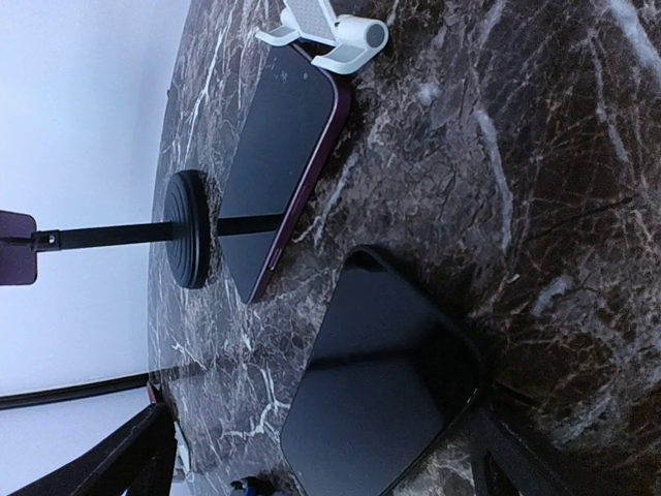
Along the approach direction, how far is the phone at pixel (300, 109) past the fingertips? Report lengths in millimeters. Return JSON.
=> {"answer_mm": 94}
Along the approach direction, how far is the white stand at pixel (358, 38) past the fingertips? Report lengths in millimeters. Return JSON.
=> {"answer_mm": 68}
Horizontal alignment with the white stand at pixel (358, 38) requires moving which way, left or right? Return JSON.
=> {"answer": "right"}
